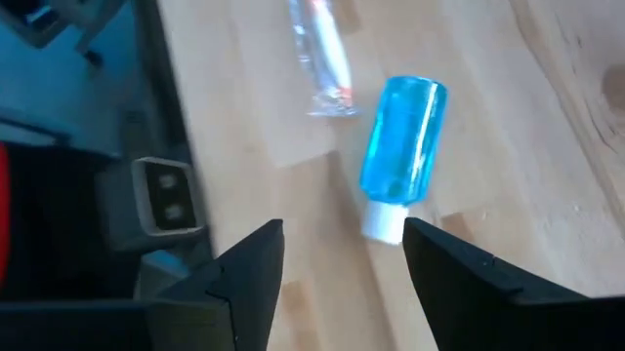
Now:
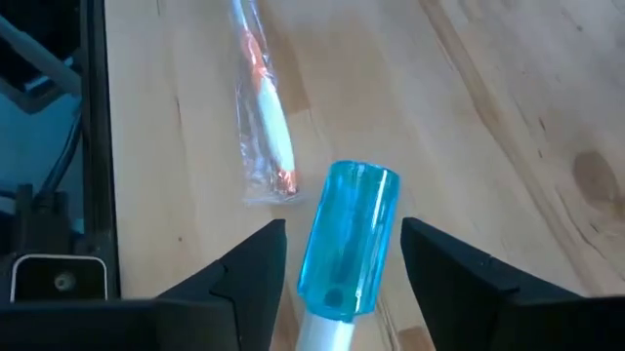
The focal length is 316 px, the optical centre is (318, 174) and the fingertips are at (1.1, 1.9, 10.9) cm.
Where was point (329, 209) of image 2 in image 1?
[386, 118]
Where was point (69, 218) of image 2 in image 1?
[150, 130]
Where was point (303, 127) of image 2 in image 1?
[357, 46]
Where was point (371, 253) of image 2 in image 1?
[422, 154]
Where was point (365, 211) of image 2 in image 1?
[418, 119]
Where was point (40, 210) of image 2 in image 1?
[133, 122]
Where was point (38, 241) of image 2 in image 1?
[135, 148]
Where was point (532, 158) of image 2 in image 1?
[566, 73]
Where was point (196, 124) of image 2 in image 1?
[257, 46]
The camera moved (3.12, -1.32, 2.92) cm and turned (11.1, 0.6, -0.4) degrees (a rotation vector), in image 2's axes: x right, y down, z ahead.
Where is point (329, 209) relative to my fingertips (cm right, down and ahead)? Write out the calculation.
Same point in image 1: (386, 118)
Lens distortion: small
With the camera's turn undone = (386, 118) rotated by (-11.1, -0.6, 0.4) degrees = (382, 180)
Parallax in x = 382 − 329 = 53 px
Pixels from centre = 382 − 318 = 64 px
Depth = (focal length × move right − pixels from centre × move ahead) ÷ parallax = (316 × 3.12 − 64 × 2.92) ÷ 53 = (985.92 − 186.88) ÷ 53 = 799.04 ÷ 53 = 15.1 cm
Right of the camera = (x − centre x) × depth ÷ focal length = (329 − 318) × 15.1 ÷ 316 = 0.5 cm
Down from the camera = (y − centre y) × depth ÷ focal length = (209 − 174) × 15.1 ÷ 316 = 1.7 cm
Offset = (right, down, depth) − fingertips = (0.5, 1.7, 15.1) − (1.1, 1.9, 10.9) = (-0.6, -0.2, 4.2) cm
Would closing now pinch that exact spot? no
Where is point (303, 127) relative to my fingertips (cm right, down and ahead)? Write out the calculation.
Same point in image 1: (357, 46)
Lens distortion: small
With the camera's turn undone = (357, 46) rotated by (-11.1, -0.6, 0.4) degrees = (352, 113)
Parallax in x = 352 − 303 = 49 px
Pixels from centre = 352 − 318 = 34 px
Depth = (focal length × move right − pixels from centre × move ahead) ÷ parallax = (316 × 3.12 − 34 × 2.92) ÷ 49 = (985.92 − 99.28) ÷ 49 = 886.64 ÷ 49 = 18.1 cm
Right of the camera = (x − centre x) × depth ÷ focal length = (303 − 318) × 18.1 ÷ 316 = -0.9 cm
Down from the camera = (y − centre y) × depth ÷ focal length = (127 − 174) × 18.1 ÷ 316 = -2.7 cm
Offset = (right, down, depth) − fingertips = (-0.9, -2.7, 18.1) − (1.1, 1.9, 10.9) = (-2.0, -4.6, 7.2) cm
Would closing now pinch that exact spot? no
